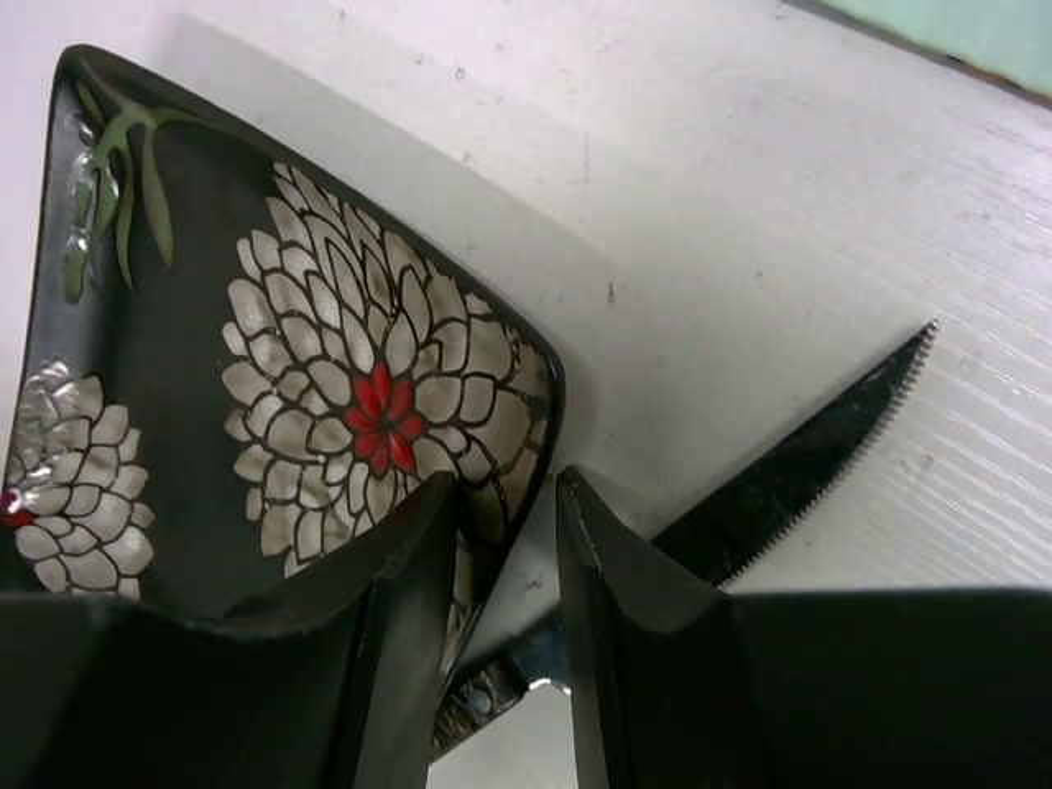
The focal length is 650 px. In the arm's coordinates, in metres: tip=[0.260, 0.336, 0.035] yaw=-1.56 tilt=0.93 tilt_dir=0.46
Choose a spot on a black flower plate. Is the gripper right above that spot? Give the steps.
Black flower plate: at (245, 378)
Where the gripper would land: (506, 483)
Gap right in the image: about -0.093 m
Gap up in the image: about 0.023 m
Image right, in the arm's axes = (cos(yaw), sin(yaw)) = (cos(-1.56), sin(-1.56)) = (0.011, -1.000)
Image up, in the arm's axes = (-sin(yaw), cos(yaw)) = (1.000, 0.011)
Move = gap right * image right + gap up * image up = -0.093 * (0.011, -1.000) + 0.023 * (1.000, 0.011) = (0.022, 0.093) m
Target = tip + move = (0.260, 0.336) + (0.022, 0.093) = (0.282, 0.429) m
Distance to move = sqrt(0.022^2 + 0.093^2) = 0.096 m
Lined up (within 0.02 m)? 0.096 >= 0.02, so no
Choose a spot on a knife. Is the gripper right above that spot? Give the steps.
Knife: at (806, 469)
Where the gripper would land: (506, 483)
Gap right in the image: about 0.063 m
Gap up in the image: about 0.006 m
Image right, in the arm's axes = (cos(yaw), sin(yaw)) = (cos(-1.56), sin(-1.56)) = (0.011, -1.000)
Image up, in the arm's axes = (-sin(yaw), cos(yaw)) = (1.000, 0.011)
Move = gap right * image right + gap up * image up = 0.063 * (0.011, -1.000) + 0.006 * (1.000, 0.011) = (0.007, -0.063) m
Target = tip + move = (0.260, 0.336) + (0.007, -0.063) = (0.267, 0.273) m
Distance to move = sqrt(0.007^2 + (-0.063)^2) = 0.063 m
Lined up (within 0.02 m)? 0.063 >= 0.02, so no
